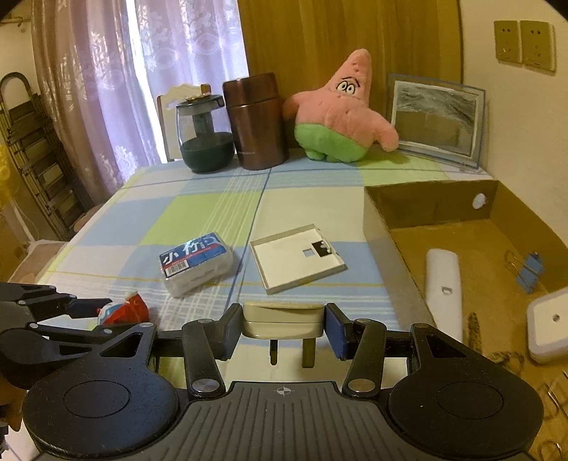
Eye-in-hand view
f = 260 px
Find the distance between the pink star plush near (341, 114) and the camera. Answer: 0.417 m
Measure the straight-line distance from the point at (287, 153) to the brown flask near (257, 121). Answer: 0.099 m
how far between the cardboard box near (376, 220) and the point at (376, 315) Answer: 0.090 m
Is the white remote near (444, 284) more than 0.5 m from where the picture was taken? Answer: no
Where along the depth axis is the point at (300, 260), counting from the camera? Answer: 0.295 m
Depth to the cardboard box near (376, 220), please. Answer: 0.242 m
